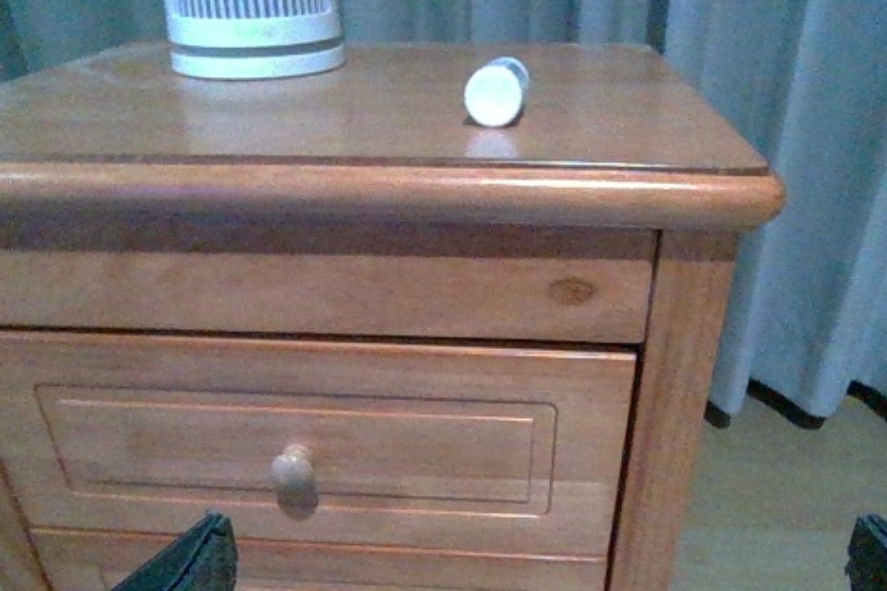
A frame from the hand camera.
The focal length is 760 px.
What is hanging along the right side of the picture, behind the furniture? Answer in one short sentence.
It is a long, pale blue-grey curtain.

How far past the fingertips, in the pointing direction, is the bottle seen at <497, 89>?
32.2cm more.

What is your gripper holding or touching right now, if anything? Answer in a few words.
Nothing, it's empty.

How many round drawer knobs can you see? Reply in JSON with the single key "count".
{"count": 1}

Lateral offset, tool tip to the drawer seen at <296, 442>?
About 11.1cm to the left.

